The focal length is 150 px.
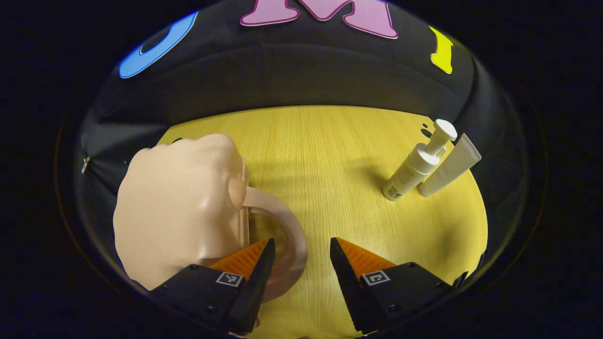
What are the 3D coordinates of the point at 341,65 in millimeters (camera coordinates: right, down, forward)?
(94, -314, 289)

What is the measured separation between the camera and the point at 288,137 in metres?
0.36

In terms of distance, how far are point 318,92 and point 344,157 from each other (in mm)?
237

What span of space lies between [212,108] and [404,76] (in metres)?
0.62

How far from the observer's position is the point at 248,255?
102mm

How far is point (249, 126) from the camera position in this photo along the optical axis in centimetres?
38.5

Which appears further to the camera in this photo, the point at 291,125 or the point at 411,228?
the point at 291,125

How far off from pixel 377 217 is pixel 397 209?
5.1 cm

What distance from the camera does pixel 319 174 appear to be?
11.84 inches

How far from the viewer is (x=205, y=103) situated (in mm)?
350

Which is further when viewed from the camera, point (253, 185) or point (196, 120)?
point (196, 120)

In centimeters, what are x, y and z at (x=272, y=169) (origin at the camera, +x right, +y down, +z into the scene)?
(-6.7, -0.8, 30.7)

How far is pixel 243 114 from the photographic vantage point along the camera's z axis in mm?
417

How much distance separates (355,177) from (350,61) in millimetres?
335

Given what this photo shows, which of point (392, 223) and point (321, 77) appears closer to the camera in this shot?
point (392, 223)

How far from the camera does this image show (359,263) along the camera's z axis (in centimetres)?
9.0

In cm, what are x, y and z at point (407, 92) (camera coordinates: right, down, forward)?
(35.0, -31.1, 35.5)

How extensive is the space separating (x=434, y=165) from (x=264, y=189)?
0.29 metres

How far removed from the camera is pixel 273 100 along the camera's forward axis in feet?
1.32

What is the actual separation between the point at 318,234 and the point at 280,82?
412mm

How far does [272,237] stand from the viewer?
0.735 ft

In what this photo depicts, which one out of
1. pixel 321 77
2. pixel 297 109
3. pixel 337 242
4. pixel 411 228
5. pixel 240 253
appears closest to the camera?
pixel 240 253

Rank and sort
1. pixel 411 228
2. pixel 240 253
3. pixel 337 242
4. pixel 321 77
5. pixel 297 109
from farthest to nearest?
1. pixel 297 109
2. pixel 321 77
3. pixel 411 228
4. pixel 337 242
5. pixel 240 253
